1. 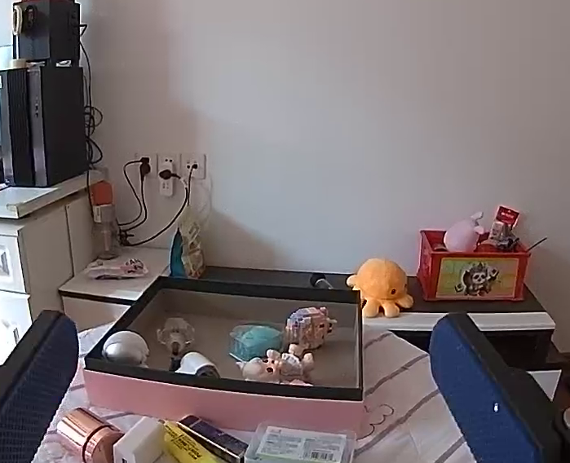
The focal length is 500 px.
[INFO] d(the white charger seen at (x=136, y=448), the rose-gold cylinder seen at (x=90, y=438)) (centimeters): 4.3
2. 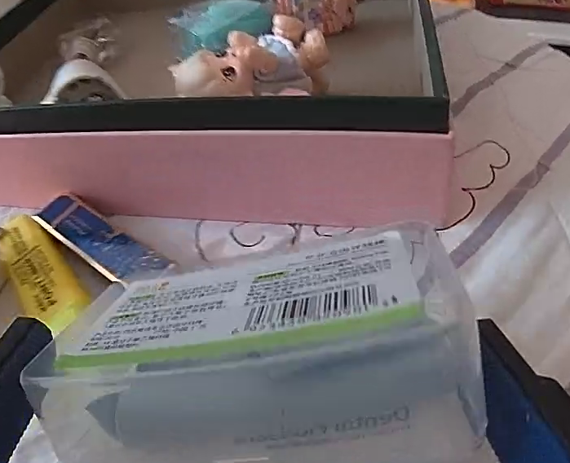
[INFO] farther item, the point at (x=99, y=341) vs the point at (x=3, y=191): point at (x=3, y=191)
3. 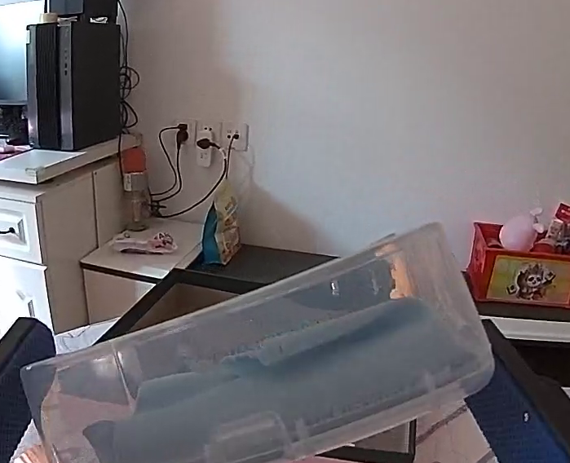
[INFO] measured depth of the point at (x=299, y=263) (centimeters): 151.3
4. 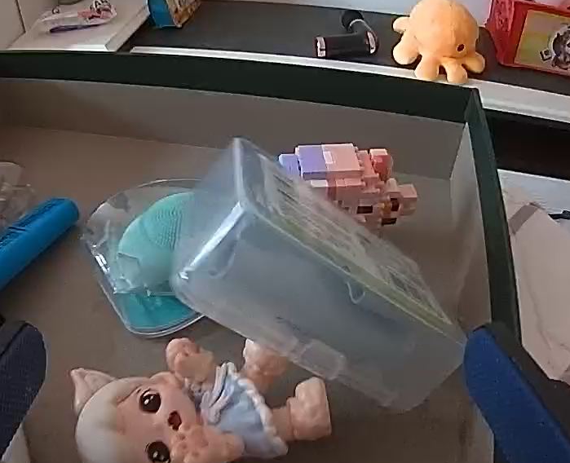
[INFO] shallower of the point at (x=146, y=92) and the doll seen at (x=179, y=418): doll seen at (x=179, y=418)
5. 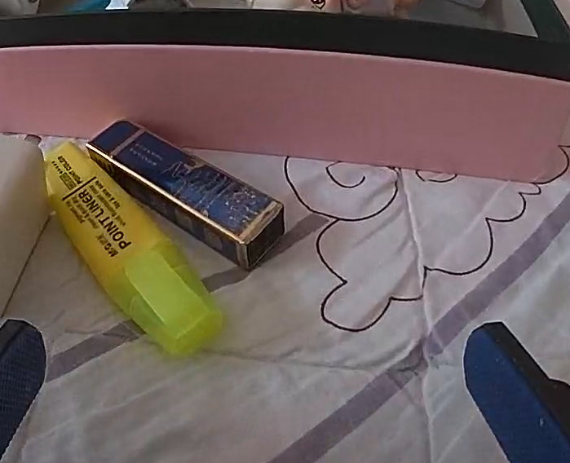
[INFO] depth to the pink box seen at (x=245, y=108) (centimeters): 17.4
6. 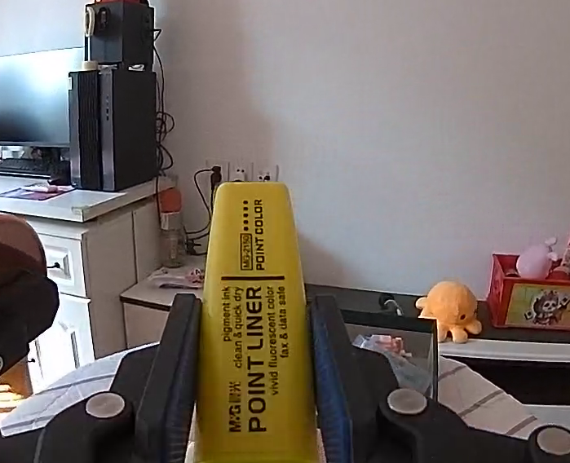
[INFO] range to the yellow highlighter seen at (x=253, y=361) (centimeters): 10.5
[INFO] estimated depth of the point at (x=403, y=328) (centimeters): 62.1
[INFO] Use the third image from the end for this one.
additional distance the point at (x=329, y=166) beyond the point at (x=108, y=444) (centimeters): 5.8
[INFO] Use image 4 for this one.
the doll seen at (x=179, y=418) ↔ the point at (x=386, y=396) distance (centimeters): 6.2
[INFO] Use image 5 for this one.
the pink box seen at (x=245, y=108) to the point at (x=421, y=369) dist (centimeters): 10.6
